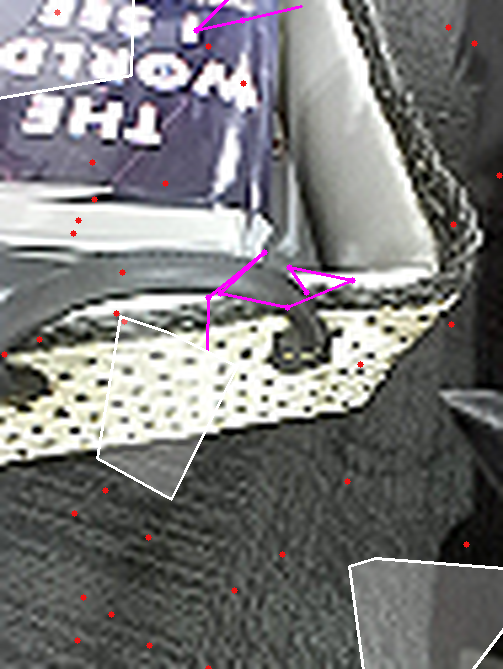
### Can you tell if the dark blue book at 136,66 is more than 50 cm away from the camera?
no

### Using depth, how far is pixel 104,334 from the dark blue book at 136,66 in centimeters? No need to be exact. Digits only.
13

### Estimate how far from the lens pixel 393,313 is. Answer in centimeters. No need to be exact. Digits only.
21

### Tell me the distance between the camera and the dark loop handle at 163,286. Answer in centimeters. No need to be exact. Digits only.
15

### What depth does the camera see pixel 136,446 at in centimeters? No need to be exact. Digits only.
33

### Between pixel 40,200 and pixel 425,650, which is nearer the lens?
pixel 40,200

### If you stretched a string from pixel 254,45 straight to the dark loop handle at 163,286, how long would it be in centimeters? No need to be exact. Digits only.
17

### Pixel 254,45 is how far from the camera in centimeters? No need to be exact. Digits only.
25

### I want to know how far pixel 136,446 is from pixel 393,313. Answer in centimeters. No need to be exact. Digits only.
21

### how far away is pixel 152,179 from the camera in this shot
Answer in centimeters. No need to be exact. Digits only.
20

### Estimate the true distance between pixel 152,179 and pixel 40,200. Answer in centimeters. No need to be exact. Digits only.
4

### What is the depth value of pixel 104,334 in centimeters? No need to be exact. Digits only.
19

